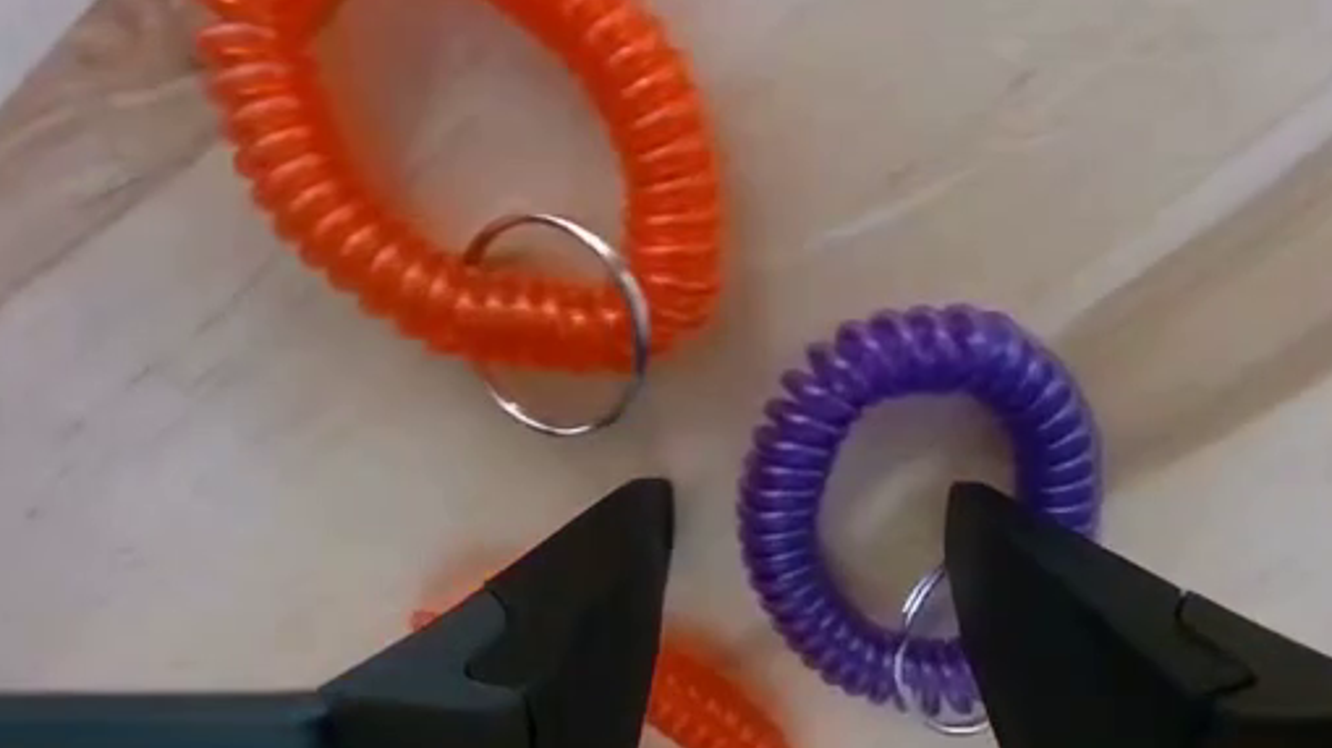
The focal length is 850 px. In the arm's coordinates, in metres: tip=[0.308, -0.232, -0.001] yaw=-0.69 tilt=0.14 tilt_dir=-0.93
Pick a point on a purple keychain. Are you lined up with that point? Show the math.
Purple keychain: pixel (919, 516)
Where the gripper would land: (820, 527)
Offset right in the image ≈ 0.013 m
Offset up in the image ≈ 0.002 m
Image right, in the arm's axes = (cos(yaw), sin(yaw)) = (cos(-0.69), sin(-0.69)) = (0.771, -0.637)
Image up, in the arm's axes = (-sin(yaw), cos(yaw)) = (0.637, 0.771)
Move = offset right * image right + offset up * image up = 0.013 * (0.771, -0.637) + 0.002 * (0.637, 0.771) = (0.011, -0.007) m
New position = tip + move = (0.308, -0.232) + (0.011, -0.007) = (0.319, -0.239) m
Distance to move = sqrt(0.011^2 + (-0.007)^2) = 0.013 m
Lined up (within 0.02 m)? 0.013 < 0.02, so yes
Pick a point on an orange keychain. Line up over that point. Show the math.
Orange keychain: pixel (461, 139)
Where the gripper would land: (820, 527)
Offset right in the image ≈ -0.039 m
Offset up in the image ≈ 0.049 m
Image right, in the arm's axes = (cos(yaw), sin(yaw)) = (cos(-0.69), sin(-0.69)) = (0.771, -0.637)
Image up, in the arm's axes = (-sin(yaw), cos(yaw)) = (0.637, 0.771)
Move = offset right * image right + offset up * image up = -0.039 * (0.771, -0.637) + 0.049 * (0.637, 0.771) = (0.001, 0.063) m
New position = tip + move = (0.308, -0.232) + (0.001, 0.063) = (0.309, -0.169) m
Distance to move = sqrt(0.001^2 + 0.063^2) = 0.063 m
Lined up before moving (within 0.02 m)? 0.063 >= 0.02, so no
